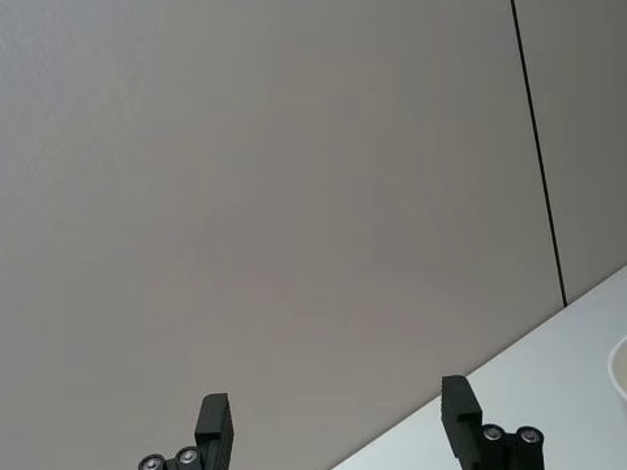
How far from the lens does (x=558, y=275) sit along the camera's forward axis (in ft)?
1.594

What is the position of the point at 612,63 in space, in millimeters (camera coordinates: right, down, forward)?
(284, -164, 482)

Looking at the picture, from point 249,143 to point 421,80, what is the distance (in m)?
0.146

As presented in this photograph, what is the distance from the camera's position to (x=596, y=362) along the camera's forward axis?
415mm

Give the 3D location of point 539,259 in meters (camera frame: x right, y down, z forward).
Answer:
(0.207, 0.023, 0.468)

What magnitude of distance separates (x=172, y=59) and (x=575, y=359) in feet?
1.262

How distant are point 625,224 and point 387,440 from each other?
1.108 feet

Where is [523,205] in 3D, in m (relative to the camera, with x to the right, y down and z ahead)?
(0.185, -0.026, 0.450)

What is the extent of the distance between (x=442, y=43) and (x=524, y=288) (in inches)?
8.98

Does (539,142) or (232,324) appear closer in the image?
(232,324)

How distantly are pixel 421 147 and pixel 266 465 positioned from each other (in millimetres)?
259

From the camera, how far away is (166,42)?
297mm

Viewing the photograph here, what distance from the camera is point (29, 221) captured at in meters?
0.275

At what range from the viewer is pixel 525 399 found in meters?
0.397

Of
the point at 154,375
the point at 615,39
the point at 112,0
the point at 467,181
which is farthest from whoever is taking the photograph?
the point at 615,39

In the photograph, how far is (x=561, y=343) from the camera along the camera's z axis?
446 millimetres

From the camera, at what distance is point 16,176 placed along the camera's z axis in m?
0.270

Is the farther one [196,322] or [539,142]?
[539,142]

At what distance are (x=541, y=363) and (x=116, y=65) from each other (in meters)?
0.391

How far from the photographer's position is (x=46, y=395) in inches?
11.34

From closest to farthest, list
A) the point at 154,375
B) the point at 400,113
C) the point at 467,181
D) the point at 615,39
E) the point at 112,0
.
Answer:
the point at 112,0, the point at 154,375, the point at 400,113, the point at 467,181, the point at 615,39

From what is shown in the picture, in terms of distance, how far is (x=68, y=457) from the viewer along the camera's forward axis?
0.975 feet

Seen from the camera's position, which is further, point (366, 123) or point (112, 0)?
point (366, 123)
